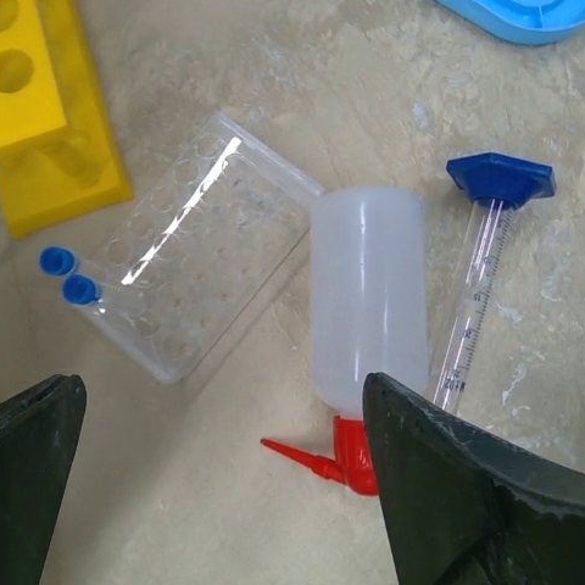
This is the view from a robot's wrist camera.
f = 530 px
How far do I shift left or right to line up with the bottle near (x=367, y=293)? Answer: Relative to the jaws, the side-to-side position of the bottle near (x=367, y=293) is 65 millimeters right.
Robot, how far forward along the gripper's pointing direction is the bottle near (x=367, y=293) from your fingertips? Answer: Along the tool axis, the bottle near (x=367, y=293) sits beyond the tool tip by 88 millimeters.
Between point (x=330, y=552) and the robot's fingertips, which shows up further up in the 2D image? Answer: The robot's fingertips are further up in the 2D image.
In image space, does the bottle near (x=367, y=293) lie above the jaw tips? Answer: Yes.
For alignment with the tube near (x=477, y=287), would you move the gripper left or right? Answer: Measured against the claw, the tube near (x=477, y=287) lies right.
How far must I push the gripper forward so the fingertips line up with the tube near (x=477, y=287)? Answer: The forward offset of the tube near (x=477, y=287) from the gripper's fingertips along the approach axis is 103 millimeters.
